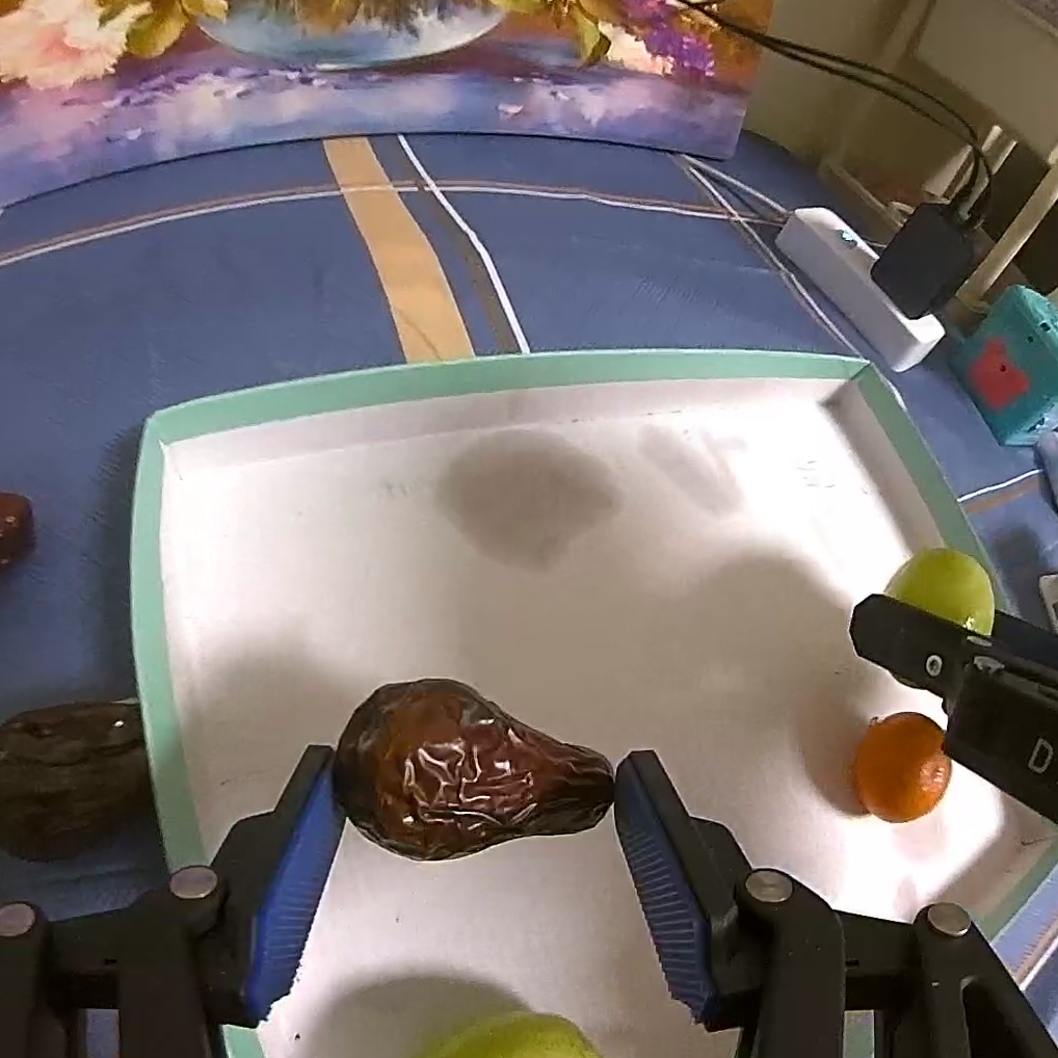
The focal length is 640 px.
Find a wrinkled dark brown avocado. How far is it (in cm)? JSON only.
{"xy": [464, 771], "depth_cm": 9.9}
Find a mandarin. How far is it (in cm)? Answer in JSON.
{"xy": [900, 766], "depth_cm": 15.6}
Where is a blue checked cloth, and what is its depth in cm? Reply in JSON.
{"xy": [47, 361], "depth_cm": 19.1}
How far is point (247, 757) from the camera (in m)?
0.152
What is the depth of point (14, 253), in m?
0.215
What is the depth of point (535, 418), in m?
0.212
